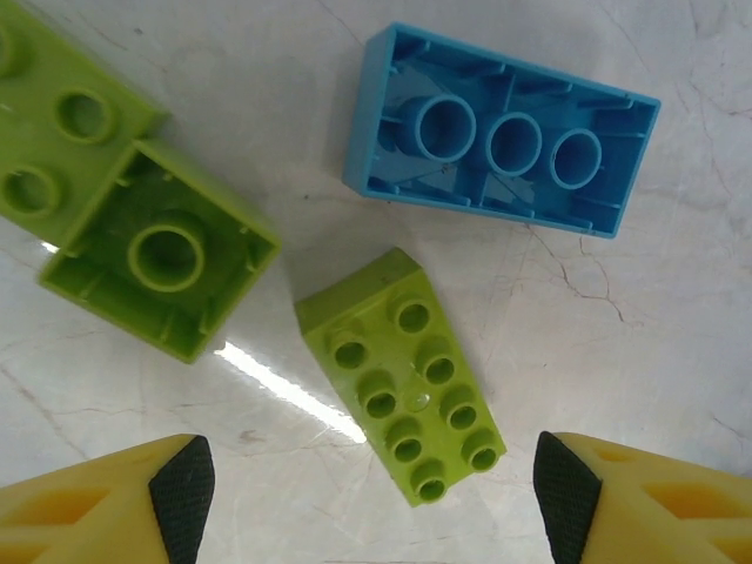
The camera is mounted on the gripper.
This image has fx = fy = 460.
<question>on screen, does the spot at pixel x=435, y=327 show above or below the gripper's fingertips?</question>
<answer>above</answer>
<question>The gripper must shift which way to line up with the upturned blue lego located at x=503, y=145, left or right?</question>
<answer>right</answer>
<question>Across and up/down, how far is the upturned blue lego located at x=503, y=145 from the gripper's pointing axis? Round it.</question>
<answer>right by 3 cm; up by 6 cm</answer>
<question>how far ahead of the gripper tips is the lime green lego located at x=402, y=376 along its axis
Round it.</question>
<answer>2 cm</answer>
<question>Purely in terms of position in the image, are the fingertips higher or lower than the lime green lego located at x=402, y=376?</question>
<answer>lower</answer>
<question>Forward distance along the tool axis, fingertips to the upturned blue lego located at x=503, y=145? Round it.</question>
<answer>4 cm</answer>
